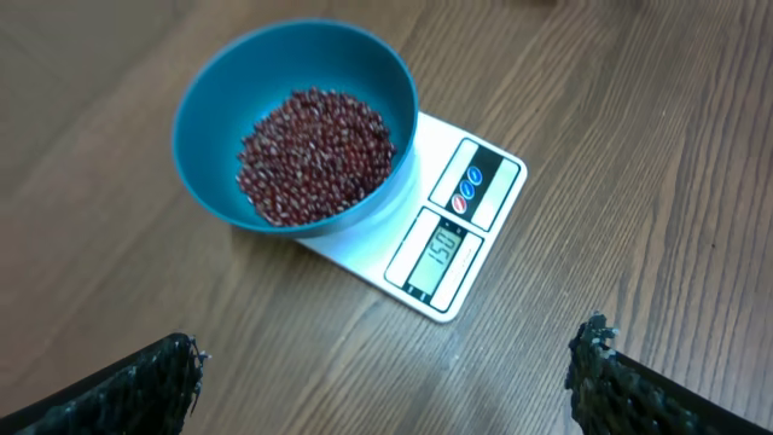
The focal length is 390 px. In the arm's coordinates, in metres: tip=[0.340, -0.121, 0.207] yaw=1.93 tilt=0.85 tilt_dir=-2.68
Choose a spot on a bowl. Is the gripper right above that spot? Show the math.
Bowl: pixel (211, 110)
Going straight down, the gripper lands at: (417, 373)
Error right in the image ≈ -0.149 m
Error up in the image ≈ 0.182 m
Image right, in the arm's axes = (cos(yaw), sin(yaw)) = (cos(1.93), sin(1.93)) = (-0.352, 0.936)
Image up, in the arm's axes = (-sin(yaw), cos(yaw)) = (-0.936, -0.352)
Move = error right × image right + error up × image up = -0.149 × (-0.352, 0.936) + 0.182 × (-0.936, -0.352) = (-0.118, -0.204) m
Goal = tip + move = (0.340, -0.121) + (-0.118, -0.204) = (0.222, -0.325) m
Length of the move = √((-0.118)² + (-0.204)²) = 0.236 m
Lined up (within 0.02 m)? 0.236 ≥ 0.02, so no
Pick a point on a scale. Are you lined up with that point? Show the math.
Scale: pixel (477, 181)
Going straight down, the gripper lands at: (417, 373)
Error right in the image ≈ 0.053 m
Error up in the image ≈ 0.148 m
Image right, in the arm's axes = (cos(yaw), sin(yaw)) = (cos(1.93), sin(1.93)) = (-0.352, 0.936)
Image up, in the arm's axes = (-sin(yaw), cos(yaw)) = (-0.936, -0.352)
Move = error right × image right + error up × image up = 0.053 × (-0.352, 0.936) + 0.148 × (-0.936, -0.352) = (-0.157, -0.002) m
Goal = tip + move = (0.340, -0.121) + (-0.157, -0.002) = (0.183, -0.123) m
Length of the move = √((-0.157)² + (-0.002)²) = 0.157 m
Lined up (within 0.02 m)? 0.157 ≥ 0.02, so no
